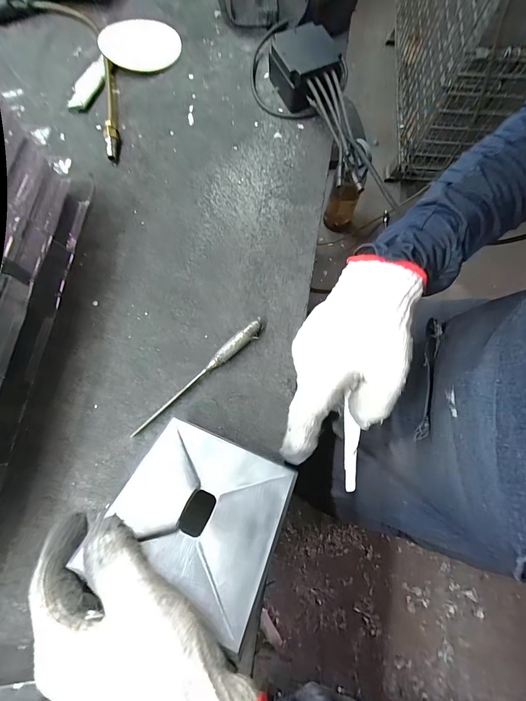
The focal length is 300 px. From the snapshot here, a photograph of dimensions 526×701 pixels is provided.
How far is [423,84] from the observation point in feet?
4.37

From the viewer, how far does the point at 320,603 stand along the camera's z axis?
3.078 ft

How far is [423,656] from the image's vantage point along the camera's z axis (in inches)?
35.79

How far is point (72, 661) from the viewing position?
174mm

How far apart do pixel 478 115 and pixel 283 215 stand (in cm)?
121.0

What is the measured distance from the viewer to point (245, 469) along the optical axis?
270 mm

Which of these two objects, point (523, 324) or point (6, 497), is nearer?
point (523, 324)

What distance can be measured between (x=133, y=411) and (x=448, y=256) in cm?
33.5

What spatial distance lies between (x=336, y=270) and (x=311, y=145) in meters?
0.87

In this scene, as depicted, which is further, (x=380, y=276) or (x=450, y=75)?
(x=450, y=75)

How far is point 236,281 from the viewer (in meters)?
0.36

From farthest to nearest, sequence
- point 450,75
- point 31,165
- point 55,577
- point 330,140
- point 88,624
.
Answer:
point 450,75, point 330,140, point 31,165, point 55,577, point 88,624

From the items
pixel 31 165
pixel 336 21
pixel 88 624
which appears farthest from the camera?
pixel 336 21

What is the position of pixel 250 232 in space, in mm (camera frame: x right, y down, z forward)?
(-16, -148, 382)

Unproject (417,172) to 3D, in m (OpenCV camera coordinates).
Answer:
(0.668, -0.772, 1.319)

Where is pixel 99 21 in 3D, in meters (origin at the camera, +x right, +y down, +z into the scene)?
(-0.262, -0.528, 0.488)

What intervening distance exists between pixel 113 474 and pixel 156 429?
61mm

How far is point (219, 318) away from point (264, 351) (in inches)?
2.61

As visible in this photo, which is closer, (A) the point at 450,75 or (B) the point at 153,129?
(B) the point at 153,129

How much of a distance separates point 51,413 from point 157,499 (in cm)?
17.2

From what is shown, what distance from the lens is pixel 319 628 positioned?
3.015 ft

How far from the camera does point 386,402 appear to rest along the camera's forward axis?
0.24 meters

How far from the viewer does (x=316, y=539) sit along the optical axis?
0.99 meters
